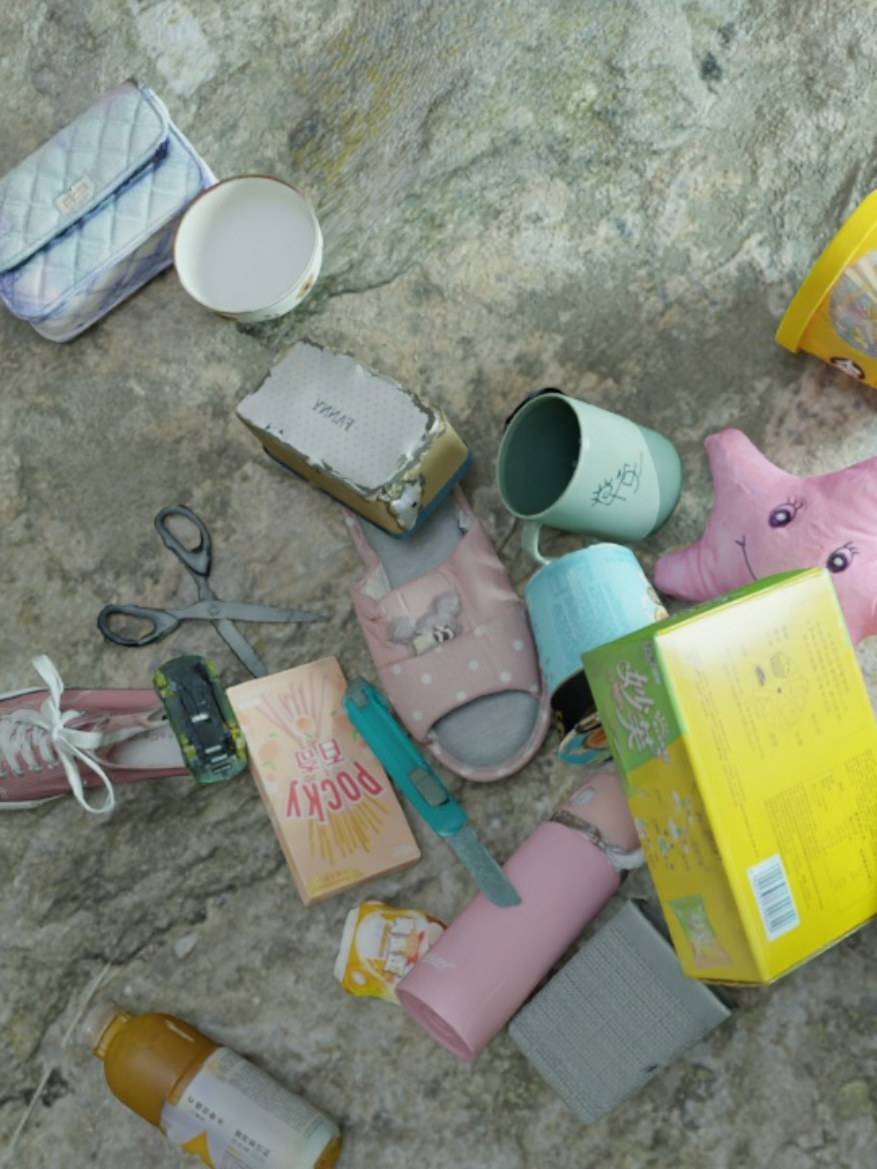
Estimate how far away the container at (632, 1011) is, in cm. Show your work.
Opposite edges: (535, 1071), (674, 952)
Real size across the view ~ 11.4 cm
Size in the image = sqrt((674 - 535)**2 + (1071 - 952)**2) = 183 px
Focal length ~ 1490 px
Depth = focal length * real size / size in the image = 1490 * 11.4 / 183 = 92.8 cm
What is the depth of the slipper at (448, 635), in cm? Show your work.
Opposite edges: (425, 521), (506, 778)
Real size across the view ~ 18.8 cm
Size in the image = sqrt((506 - 425)**2 + (778 - 521)**2) = 269 px
Depth = focal length * real size / size in the image = 1490 * 18.8 / 269 = 104.1 cm
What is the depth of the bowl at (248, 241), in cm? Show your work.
Opposite edges: (173, 249), (323, 249)
Real size across the view ~ 11.4 cm
Size in the image = 323 - 173 = 150 px
Depth = focal length * real size / size in the image = 1490 * 11.4 / 150 = 113.2 cm
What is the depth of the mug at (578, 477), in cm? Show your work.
Opposite edges: (496, 477), (683, 477)
Real size across the view ~ 12.6 cm
Size in the image = 683 - 496 = 187 px
Depth = focal length * real size / size in the image = 1490 * 12.6 / 187 = 100.4 cm
